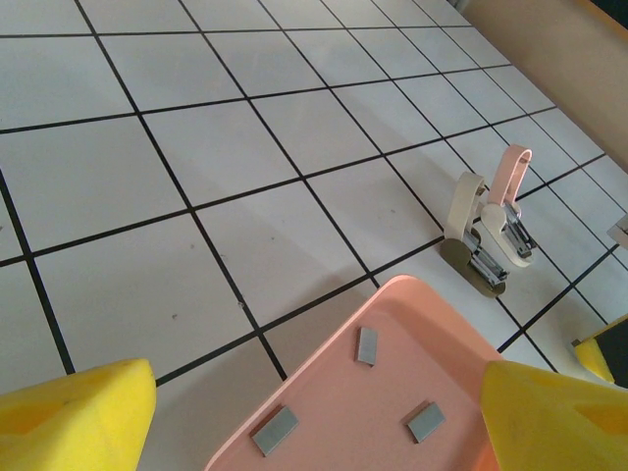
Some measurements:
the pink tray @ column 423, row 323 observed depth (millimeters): 270
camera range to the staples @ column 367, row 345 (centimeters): 25.9
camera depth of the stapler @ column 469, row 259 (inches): 12.6
